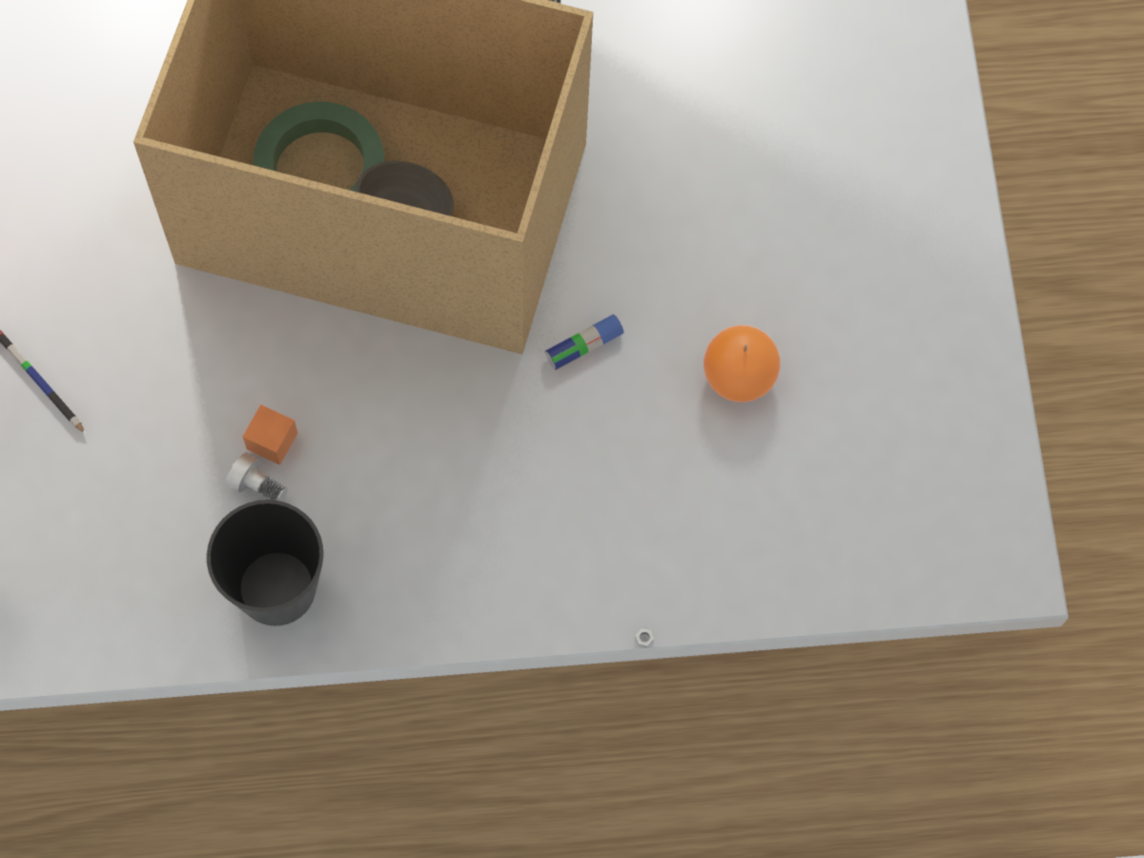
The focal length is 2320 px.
[INFO] the surface at 224,564 camera range (meters): 1.78
[INFO] farther from viewpoint the surface at 159,789 vs the surface at 344,121: surface at 159,789
[INFO] the cup at 267,561 z distance from camera (meters): 1.83
[INFO] farther of the bolt at 254,478 and the surface at 691,819: surface at 691,819
[INFO] the block at 270,434 distance to camera (meters): 1.84
[INFO] the battery at 584,341 camera range (meters): 1.89
[INFO] camera-to-surface at 682,125 distance (meters): 1.98
[INFO] distance camera to the surface at 432,220 (meters): 1.70
